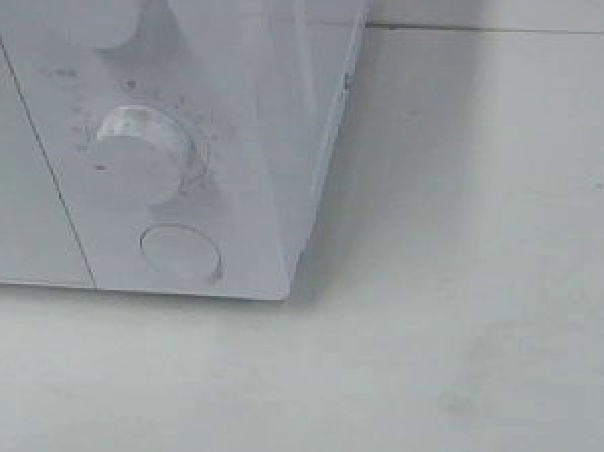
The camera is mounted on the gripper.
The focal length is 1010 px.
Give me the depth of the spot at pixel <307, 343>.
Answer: 0.470 meters
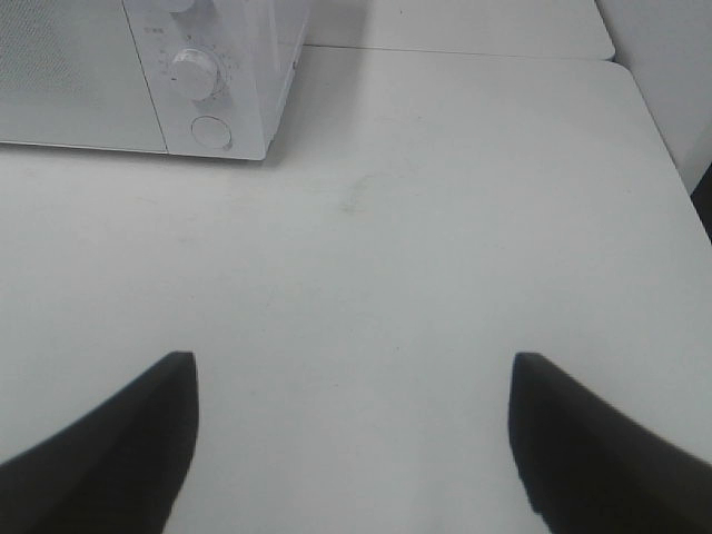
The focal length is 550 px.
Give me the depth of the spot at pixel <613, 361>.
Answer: 0.397 meters
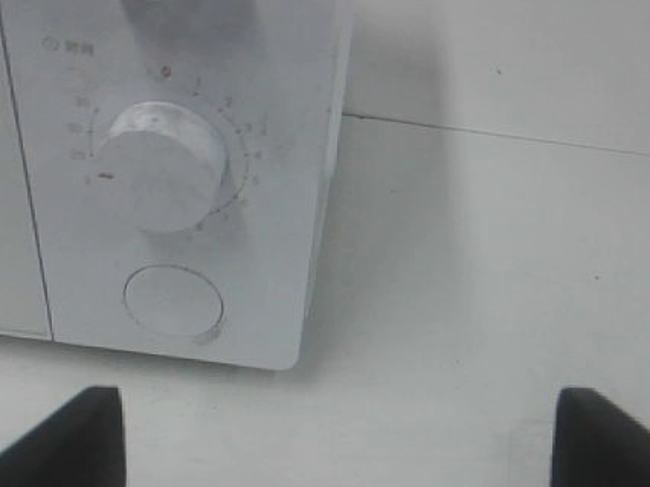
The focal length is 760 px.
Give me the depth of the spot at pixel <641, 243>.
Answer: 0.421 meters
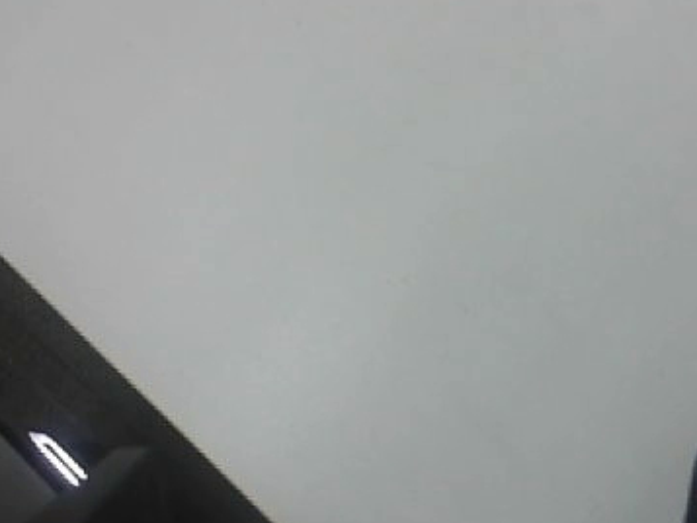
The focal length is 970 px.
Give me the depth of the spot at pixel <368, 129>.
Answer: 0.352 meters
